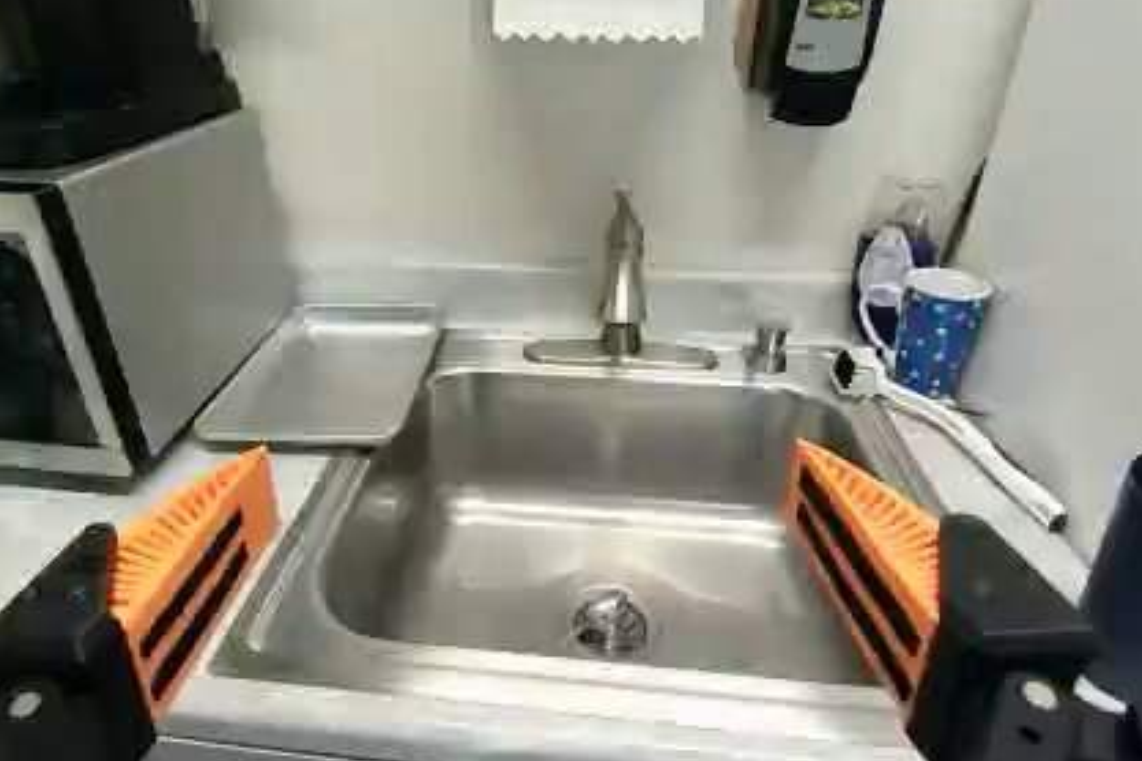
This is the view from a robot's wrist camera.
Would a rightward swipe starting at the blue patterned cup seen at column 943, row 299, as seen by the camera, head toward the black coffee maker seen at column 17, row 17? no
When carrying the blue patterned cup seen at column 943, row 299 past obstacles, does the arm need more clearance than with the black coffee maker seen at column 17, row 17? no
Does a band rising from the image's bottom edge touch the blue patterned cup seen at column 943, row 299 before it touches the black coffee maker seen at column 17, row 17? yes
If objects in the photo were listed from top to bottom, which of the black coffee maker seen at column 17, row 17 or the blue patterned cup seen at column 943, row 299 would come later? the blue patterned cup
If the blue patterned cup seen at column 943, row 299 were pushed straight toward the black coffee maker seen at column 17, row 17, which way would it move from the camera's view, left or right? left
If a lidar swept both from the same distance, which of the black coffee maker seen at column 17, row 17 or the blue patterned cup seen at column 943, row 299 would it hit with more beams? the black coffee maker
